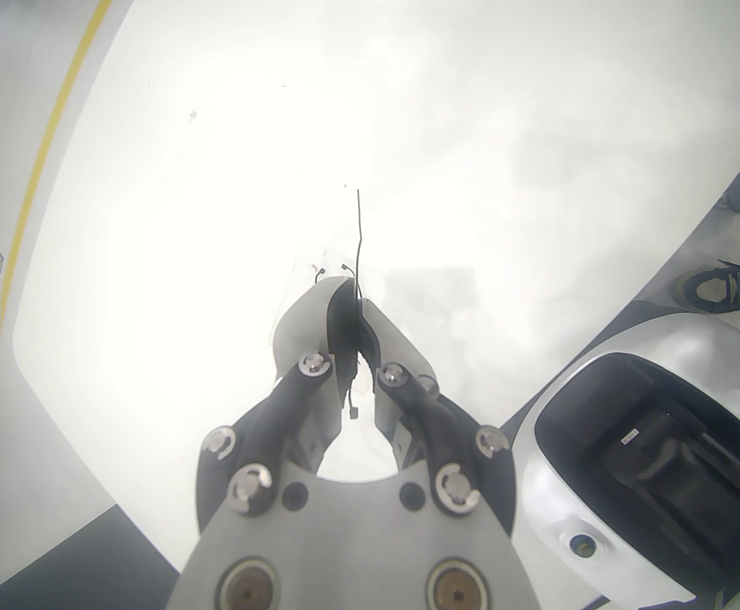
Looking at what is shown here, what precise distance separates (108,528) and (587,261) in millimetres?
1802

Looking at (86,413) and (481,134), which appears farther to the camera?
(86,413)

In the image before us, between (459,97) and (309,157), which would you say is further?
(309,157)

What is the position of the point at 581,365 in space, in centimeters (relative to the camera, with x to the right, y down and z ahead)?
(46.3, 12.6, 55.7)

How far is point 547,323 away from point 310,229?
0.690 feet

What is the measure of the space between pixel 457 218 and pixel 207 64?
293mm

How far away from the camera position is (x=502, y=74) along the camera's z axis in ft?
0.645

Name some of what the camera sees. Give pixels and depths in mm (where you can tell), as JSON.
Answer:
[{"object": "thin black zip tie", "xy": [355, 273]}, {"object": "white table", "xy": [174, 231], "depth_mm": 295}]

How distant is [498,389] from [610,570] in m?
0.654

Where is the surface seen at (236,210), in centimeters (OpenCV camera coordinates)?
(-12.2, -9.3, 27.0)

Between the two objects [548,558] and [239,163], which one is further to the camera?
[548,558]

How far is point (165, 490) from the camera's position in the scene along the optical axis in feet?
1.142

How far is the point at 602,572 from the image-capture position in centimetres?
48.2

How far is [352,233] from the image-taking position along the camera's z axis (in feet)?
0.791

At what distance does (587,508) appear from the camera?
1.582ft

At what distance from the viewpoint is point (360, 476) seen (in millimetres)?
265

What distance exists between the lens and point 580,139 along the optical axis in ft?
0.617

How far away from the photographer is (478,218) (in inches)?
8.39
